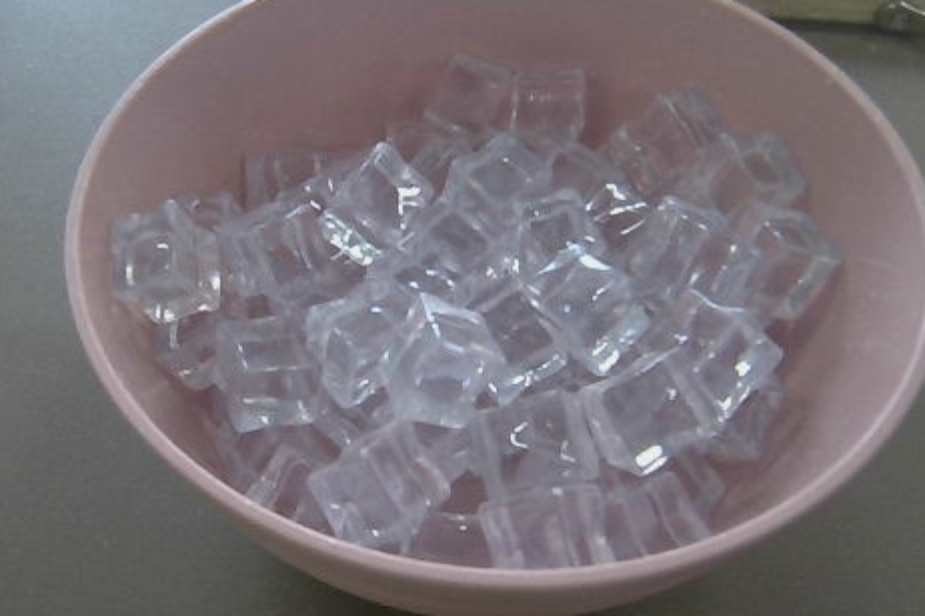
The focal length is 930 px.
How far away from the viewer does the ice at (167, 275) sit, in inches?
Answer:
9.5 inches, roughly.
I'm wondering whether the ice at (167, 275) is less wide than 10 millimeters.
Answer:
no
